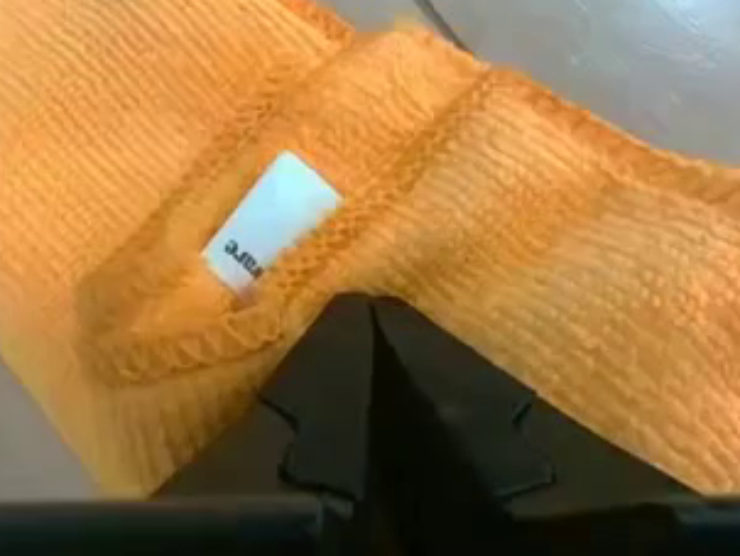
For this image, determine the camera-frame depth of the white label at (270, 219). 11.9 cm
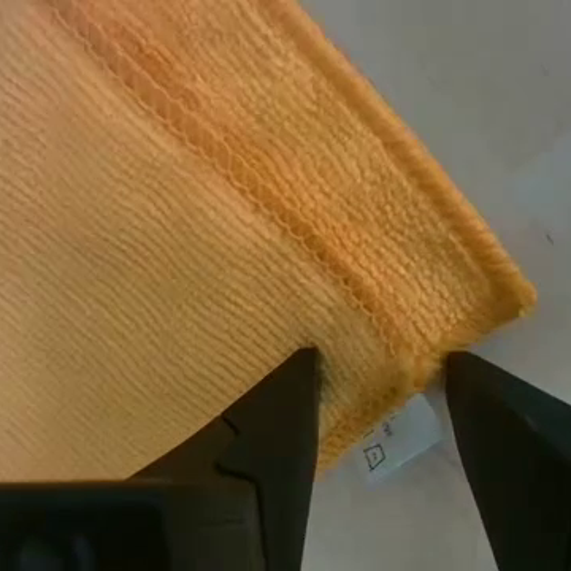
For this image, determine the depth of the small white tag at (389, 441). 11.5 cm
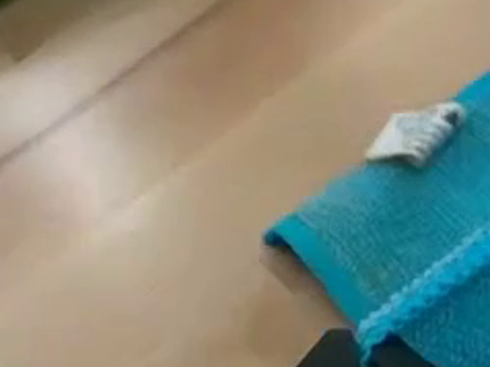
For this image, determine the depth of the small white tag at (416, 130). 17.2 cm
